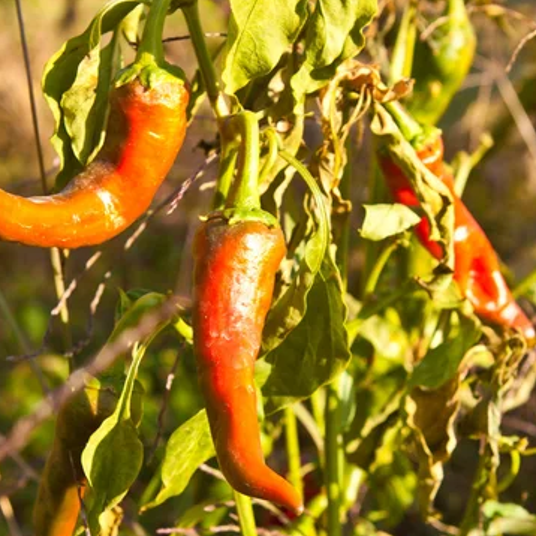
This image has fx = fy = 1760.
distance from camera to the green leaf seen at [86, 89] (centimetres):
66.2
lens-to-surface at [101, 60] distance (centimetres):
66.5
the surface at [154, 89] distance from lens (centimetres):
62.7
